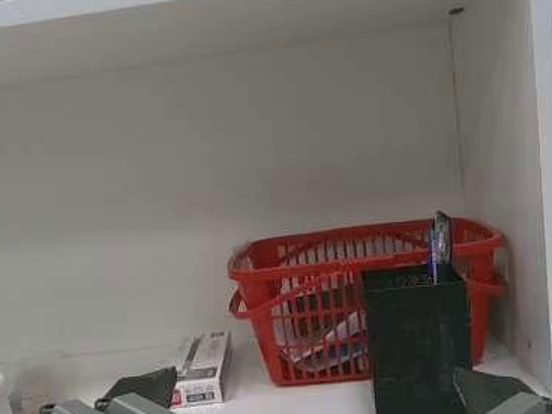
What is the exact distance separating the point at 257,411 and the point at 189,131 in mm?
294

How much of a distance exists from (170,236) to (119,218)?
0.060 meters

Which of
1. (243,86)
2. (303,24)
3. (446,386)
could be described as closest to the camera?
(446,386)

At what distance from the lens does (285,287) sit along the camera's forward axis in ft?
1.405

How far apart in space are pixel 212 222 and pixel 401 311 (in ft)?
0.882

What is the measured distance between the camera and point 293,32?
1.606 ft

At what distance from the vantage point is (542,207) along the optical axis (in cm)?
36.2

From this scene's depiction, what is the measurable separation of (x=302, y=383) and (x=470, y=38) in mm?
343

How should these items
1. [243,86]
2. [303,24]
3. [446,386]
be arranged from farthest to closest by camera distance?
1. [243,86]
2. [303,24]
3. [446,386]

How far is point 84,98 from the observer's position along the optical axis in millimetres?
563

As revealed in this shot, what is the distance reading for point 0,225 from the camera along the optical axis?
588 mm

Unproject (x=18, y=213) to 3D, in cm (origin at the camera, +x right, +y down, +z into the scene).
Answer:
(-28.5, 0.8, 58.5)

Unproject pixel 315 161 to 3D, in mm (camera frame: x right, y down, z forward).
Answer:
(42, -48, 551)

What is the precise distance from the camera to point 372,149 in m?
0.545

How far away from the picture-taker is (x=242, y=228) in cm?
56.7

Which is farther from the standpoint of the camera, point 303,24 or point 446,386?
point 303,24

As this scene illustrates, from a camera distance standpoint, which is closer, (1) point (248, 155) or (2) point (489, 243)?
(2) point (489, 243)

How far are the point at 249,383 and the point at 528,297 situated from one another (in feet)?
0.818

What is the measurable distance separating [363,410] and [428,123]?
0.973 ft

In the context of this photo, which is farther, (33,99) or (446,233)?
(33,99)

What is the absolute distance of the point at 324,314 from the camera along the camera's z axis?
1.396ft

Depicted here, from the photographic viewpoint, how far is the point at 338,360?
1.429 ft

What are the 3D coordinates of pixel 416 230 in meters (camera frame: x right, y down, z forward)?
(0.146, 0.024, 0.538)
